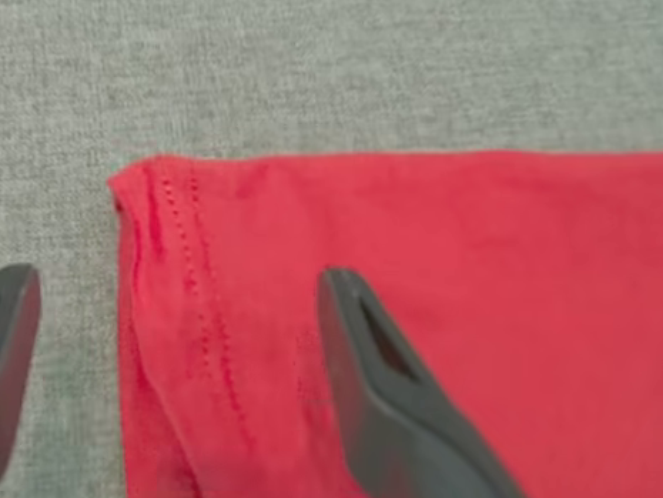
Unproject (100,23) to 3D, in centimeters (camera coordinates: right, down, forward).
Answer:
(-5.4, -5.4, 15.7)

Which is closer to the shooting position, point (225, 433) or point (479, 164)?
point (225, 433)

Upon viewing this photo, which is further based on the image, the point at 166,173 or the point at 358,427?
the point at 166,173

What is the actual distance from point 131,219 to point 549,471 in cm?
9.3

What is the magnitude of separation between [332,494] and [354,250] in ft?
0.162

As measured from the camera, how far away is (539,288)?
158 mm

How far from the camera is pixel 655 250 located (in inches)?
6.61

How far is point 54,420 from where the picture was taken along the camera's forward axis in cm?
12.3

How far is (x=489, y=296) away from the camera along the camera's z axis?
15.4 centimetres

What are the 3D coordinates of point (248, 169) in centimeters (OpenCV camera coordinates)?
(-1.8, -1.7, 15.1)

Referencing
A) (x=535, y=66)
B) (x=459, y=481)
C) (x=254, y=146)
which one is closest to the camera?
(x=459, y=481)

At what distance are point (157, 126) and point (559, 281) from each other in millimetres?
91

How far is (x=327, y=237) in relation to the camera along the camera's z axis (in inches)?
5.89

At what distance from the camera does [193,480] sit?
12.5 centimetres

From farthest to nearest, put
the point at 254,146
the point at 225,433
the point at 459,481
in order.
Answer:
1. the point at 254,146
2. the point at 225,433
3. the point at 459,481

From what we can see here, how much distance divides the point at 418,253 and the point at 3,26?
10.7 centimetres

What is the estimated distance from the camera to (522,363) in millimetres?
150

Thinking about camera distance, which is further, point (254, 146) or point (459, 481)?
point (254, 146)

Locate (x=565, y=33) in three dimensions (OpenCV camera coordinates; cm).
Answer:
(5.5, -5.2, 18.7)

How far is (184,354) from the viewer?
0.429 feet

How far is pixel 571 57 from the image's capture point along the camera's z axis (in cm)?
18.4

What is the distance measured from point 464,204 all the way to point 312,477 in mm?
67

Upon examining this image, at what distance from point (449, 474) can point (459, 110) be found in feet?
0.360
